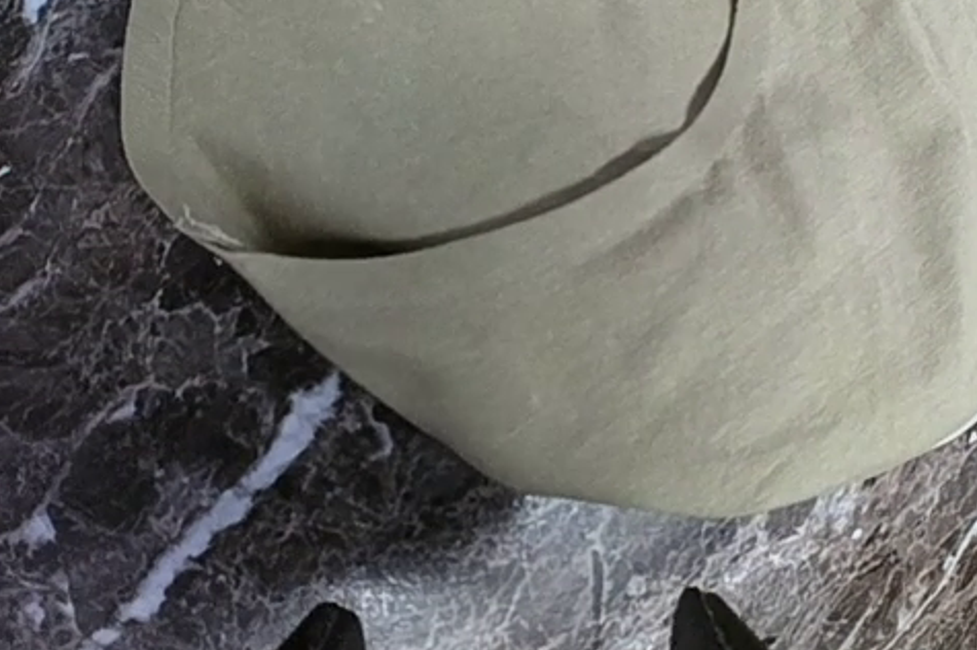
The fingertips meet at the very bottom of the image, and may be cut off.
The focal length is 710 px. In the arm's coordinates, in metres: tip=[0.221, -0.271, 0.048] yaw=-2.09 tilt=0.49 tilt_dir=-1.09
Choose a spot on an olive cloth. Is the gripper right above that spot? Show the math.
Olive cloth: at (650, 114)
Spot straight below the gripper: (464, 540)
Error right in the image ≈ 0.038 m
Error up in the image ≈ 0.081 m
Image right, in the arm's axes = (cos(yaw), sin(yaw)) = (cos(-2.09), sin(-2.09)) = (-0.496, -0.868)
Image up, in the arm's axes = (-sin(yaw), cos(yaw)) = (0.868, -0.496)
Move = error right · image right + error up · image up = 0.038 · (-0.496, -0.868) + 0.081 · (0.868, -0.496) = (0.051, -0.073) m
Target = tip + move = (0.221, -0.271) + (0.051, -0.073) = (0.272, -0.344) m
Length of the move = √(0.051² + (-0.073)²) = 0.089 m
Lined up (within 0.02 m)? 0.089 ≥ 0.02, so no
